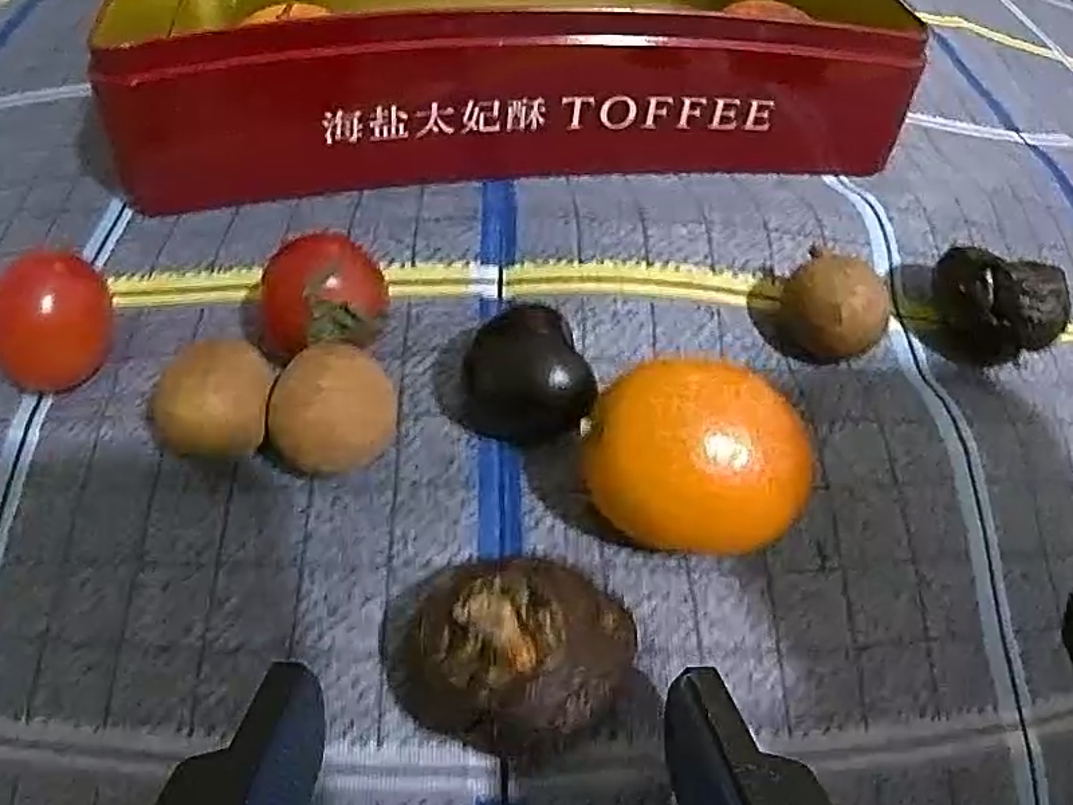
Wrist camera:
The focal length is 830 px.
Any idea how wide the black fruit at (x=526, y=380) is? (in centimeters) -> 2.4
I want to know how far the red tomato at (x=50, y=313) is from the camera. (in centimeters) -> 15.0
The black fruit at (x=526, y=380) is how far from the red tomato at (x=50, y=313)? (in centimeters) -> 9.8
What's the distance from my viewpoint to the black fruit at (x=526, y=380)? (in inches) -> 6.0
